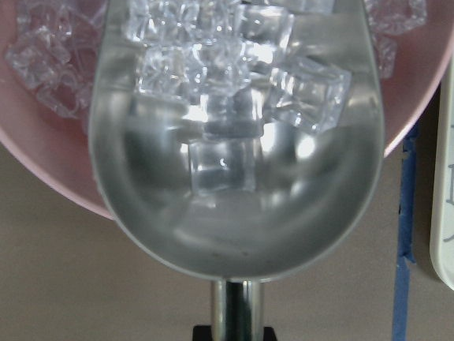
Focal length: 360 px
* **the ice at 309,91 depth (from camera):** 5 in
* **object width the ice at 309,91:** 1 in
